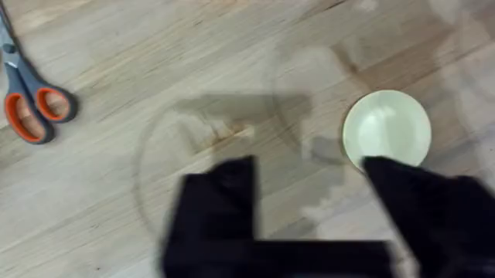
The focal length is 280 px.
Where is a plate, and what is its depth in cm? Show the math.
Position in the image: (387, 127)
Edge pixels: (342, 132), (430, 125)
Size in pixels = √((430 − 342)² + (132 − 125)²) = 88 px
True size ≈ 11.2 cm
Depth = focal length × true size / size in pixels = 280 × 11.2 / 88 = 35.6 cm
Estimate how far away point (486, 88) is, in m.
0.372
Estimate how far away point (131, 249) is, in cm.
36.4
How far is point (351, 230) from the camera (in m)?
0.373
